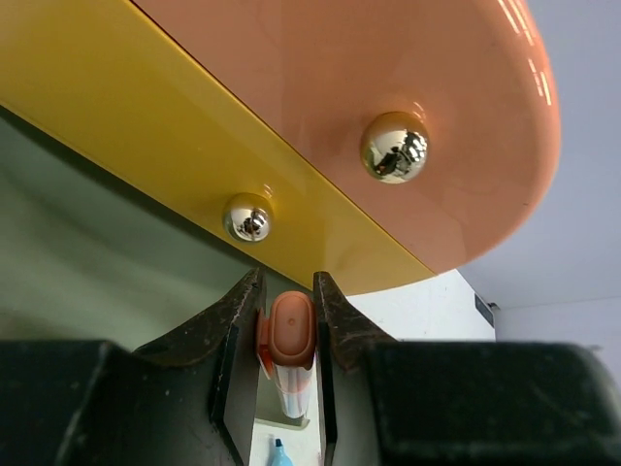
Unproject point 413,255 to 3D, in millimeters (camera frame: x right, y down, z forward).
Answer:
(57, 10, 197)

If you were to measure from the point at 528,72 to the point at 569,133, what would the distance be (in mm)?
490

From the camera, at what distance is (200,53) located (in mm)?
112

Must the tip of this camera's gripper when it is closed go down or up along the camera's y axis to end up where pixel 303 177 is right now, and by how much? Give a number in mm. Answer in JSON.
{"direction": "up", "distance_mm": 41}

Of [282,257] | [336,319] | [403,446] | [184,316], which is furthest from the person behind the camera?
[184,316]

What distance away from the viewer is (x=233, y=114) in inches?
5.12

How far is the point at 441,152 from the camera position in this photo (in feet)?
0.439

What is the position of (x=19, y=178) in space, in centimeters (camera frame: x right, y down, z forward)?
(-13.9, -2.9, 18.5)

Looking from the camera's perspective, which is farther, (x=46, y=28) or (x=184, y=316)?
(x=184, y=316)

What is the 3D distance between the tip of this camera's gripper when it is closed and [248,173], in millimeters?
46

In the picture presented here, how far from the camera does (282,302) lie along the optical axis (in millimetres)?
116

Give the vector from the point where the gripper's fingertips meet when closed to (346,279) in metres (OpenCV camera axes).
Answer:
(0.032, 0.009, 0.081)

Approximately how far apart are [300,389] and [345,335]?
6.2 cm

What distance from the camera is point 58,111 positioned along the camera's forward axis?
0.141 m

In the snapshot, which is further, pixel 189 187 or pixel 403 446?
pixel 189 187

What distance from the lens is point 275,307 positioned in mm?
116

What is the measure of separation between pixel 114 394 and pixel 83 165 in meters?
0.214

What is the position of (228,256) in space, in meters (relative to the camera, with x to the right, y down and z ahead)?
(-0.057, 0.015, 0.289)

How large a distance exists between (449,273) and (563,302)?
0.330 m

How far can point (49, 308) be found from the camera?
0.645 feet

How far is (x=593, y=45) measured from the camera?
0.403m

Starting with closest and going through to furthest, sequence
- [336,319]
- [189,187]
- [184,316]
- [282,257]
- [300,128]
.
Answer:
1. [336,319]
2. [300,128]
3. [189,187]
4. [282,257]
5. [184,316]

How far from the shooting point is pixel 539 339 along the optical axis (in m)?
0.820

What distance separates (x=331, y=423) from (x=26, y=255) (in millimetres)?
192

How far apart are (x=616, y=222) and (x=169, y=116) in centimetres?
72.0

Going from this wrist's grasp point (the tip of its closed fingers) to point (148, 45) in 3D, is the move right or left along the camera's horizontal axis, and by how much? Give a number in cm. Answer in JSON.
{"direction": "left", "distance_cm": 4.0}

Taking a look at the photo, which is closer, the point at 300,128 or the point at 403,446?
the point at 403,446
